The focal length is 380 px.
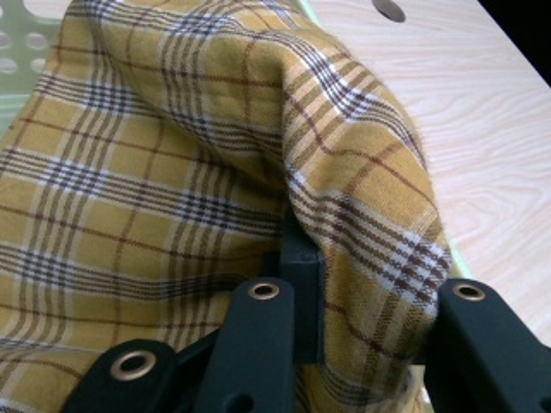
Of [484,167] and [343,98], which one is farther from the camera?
[484,167]

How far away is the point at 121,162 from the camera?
0.11 meters

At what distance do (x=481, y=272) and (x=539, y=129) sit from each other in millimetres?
277

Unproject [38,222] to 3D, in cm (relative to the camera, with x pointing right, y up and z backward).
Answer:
(-6.2, -0.4, -10.4)

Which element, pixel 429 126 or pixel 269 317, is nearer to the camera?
pixel 269 317

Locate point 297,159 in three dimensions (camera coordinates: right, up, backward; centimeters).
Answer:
(0.5, 1.0, -7.7)

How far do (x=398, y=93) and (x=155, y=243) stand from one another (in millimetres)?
334

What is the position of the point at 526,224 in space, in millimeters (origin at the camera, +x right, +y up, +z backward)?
(243, -18, -340)

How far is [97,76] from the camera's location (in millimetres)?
115

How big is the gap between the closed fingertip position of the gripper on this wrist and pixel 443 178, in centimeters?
25.8

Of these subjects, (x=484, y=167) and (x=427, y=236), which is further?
(x=484, y=167)

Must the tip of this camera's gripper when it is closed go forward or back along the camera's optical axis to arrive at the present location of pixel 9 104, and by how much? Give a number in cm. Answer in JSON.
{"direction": "forward", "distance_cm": 10.7}

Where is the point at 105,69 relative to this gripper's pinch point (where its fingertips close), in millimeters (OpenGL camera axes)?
(-69, 47, -1)

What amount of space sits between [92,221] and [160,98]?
3.8 centimetres

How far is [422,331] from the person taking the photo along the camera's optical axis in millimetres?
68

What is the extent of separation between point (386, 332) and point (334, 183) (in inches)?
1.21

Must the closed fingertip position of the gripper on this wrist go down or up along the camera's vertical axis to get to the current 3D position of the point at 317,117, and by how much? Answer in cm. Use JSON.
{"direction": "up", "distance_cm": 2.6}

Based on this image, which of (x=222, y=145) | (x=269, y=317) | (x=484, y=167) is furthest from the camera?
(x=484, y=167)

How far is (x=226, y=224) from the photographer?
10.5 centimetres

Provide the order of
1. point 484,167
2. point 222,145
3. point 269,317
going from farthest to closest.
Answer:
point 484,167
point 222,145
point 269,317

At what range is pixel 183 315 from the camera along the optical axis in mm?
111

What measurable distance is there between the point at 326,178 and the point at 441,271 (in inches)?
1.12

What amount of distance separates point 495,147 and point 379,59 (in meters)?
0.16

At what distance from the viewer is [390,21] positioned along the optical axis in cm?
44.3

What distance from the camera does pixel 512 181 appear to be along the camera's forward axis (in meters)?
0.37

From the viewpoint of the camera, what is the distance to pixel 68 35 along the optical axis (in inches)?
4.64

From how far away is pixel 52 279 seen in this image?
0.10 m
